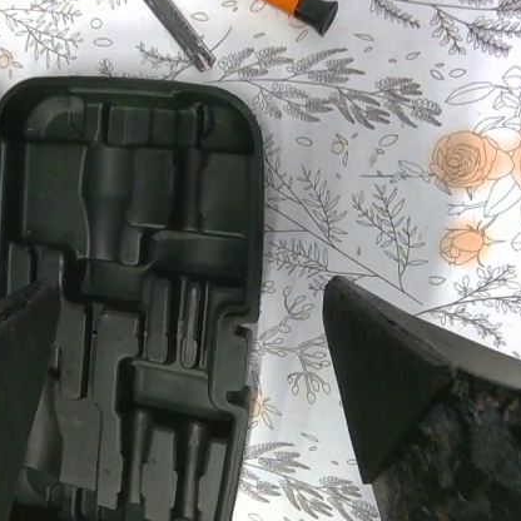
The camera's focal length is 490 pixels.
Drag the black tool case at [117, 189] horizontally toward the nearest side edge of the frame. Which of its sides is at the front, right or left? left
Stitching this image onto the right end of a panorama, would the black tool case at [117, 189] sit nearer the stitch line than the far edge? yes
